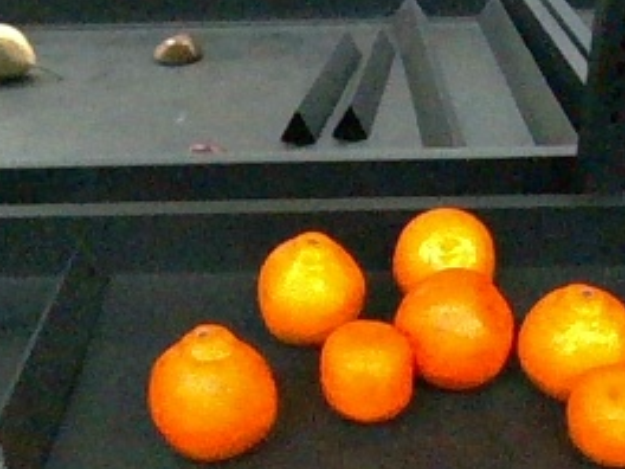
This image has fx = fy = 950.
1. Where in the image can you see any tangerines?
[365, 354]
